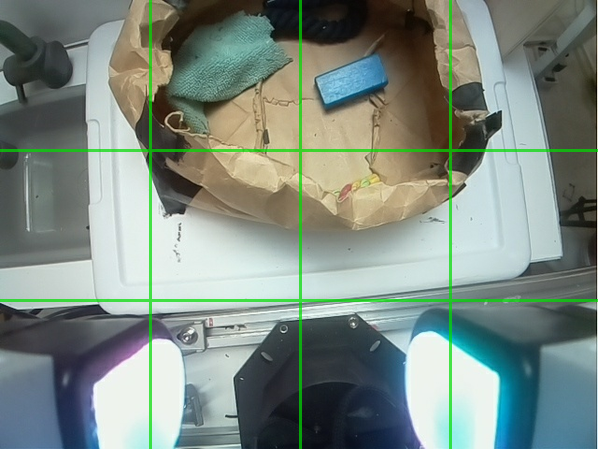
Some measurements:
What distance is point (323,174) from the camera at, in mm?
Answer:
Depth: 254 millimetres.
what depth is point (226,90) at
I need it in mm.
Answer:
I'd say 253 millimetres.
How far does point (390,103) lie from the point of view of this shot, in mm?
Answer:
261 millimetres or so.
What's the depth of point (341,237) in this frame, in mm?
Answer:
Estimated at 261 millimetres.
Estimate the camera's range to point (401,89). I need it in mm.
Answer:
Looks like 257 millimetres.
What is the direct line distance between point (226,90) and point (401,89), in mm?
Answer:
Somewhere around 149 millimetres.
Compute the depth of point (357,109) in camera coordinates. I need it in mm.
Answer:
Somewhere near 259 millimetres.
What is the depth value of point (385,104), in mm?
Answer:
Depth: 259 millimetres.
